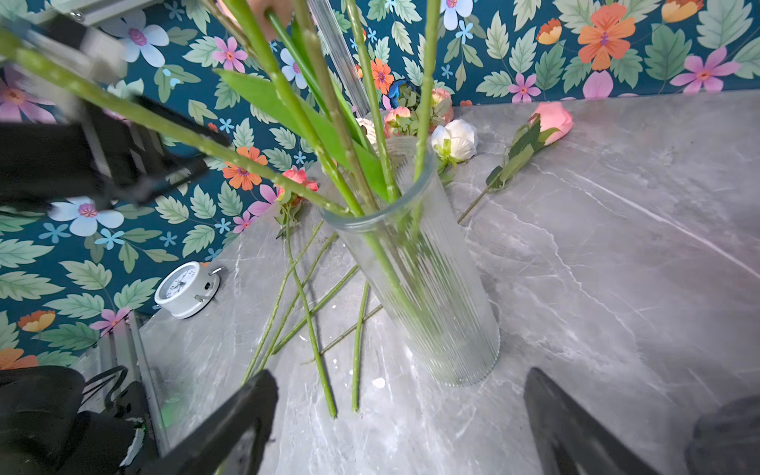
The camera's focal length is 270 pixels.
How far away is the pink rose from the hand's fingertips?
40.6 centimetres
